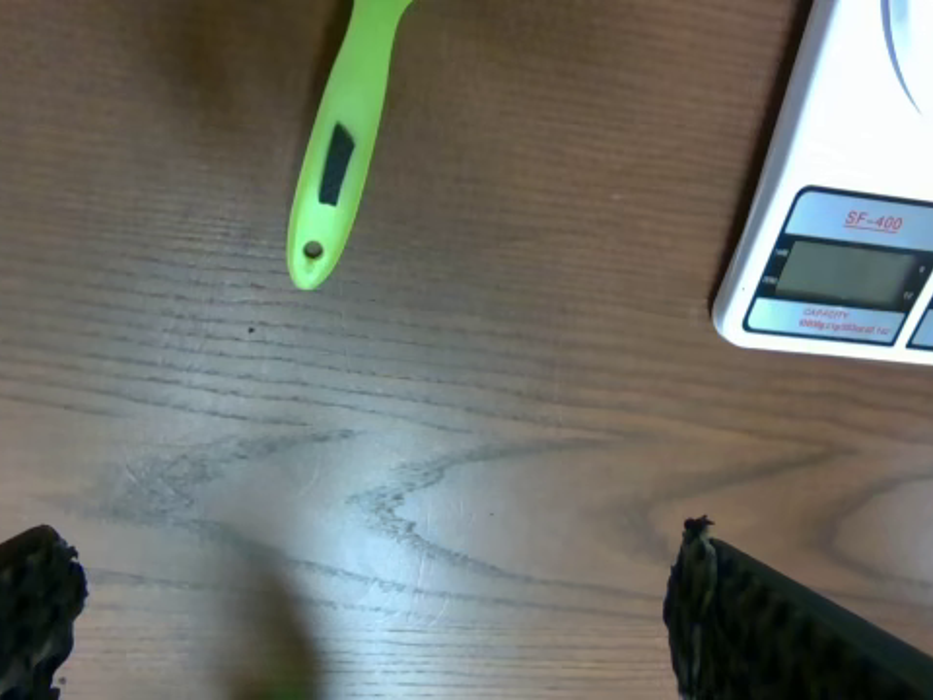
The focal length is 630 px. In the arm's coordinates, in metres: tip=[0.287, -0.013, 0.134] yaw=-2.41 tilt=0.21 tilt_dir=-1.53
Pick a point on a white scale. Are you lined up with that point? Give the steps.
White scale: pixel (862, 279)
Where the gripper would land: (325, 328)
Error right in the picture ≈ 0.196 m
Error up in the picture ≈ 0.020 m
Picture right, in the arm's axes = (cos(yaw), sin(yaw)) = (cos(-2.41), sin(-2.41)) = (-0.744, -0.668)
Picture up, in the arm's axes = (-sin(yaw), cos(yaw)) = (0.668, -0.744)
Move = error right × picture right + error up × picture up = 0.196 × (-0.744, -0.668) + 0.020 × (0.668, -0.744) = (-0.132, -0.146) m
Target = tip + move = (0.287, -0.013) + (-0.132, -0.146) = (0.155, -0.159) m
Length of the move = √((-0.132)² + (-0.146)²) = 0.197 m
Lined up (within 0.02 m)? 0.197 ≥ 0.02, so no
